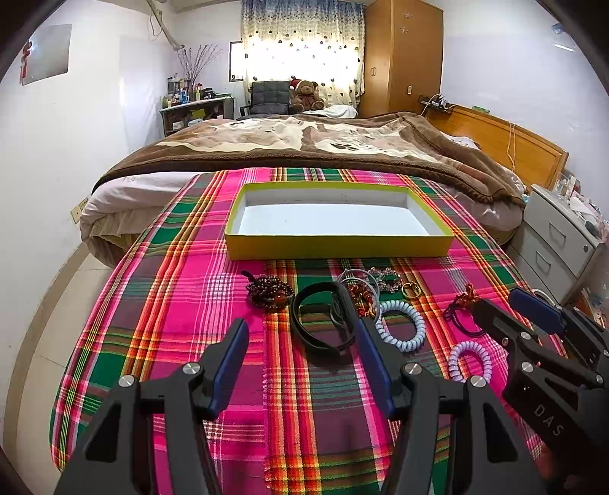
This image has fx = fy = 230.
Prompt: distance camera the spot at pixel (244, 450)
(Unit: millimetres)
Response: Roughly 113 millimetres.

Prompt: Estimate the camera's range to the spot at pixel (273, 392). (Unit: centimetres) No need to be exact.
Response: Roughly 15 centimetres.

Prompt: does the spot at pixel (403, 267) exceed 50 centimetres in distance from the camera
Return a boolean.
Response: False

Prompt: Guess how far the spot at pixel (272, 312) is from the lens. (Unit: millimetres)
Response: Roughly 206 millimetres.

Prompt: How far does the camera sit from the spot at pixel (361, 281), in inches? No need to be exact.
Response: Roughly 9 inches.

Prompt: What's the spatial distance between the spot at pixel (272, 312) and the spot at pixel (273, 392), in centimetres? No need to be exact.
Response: Roughly 7 centimetres.

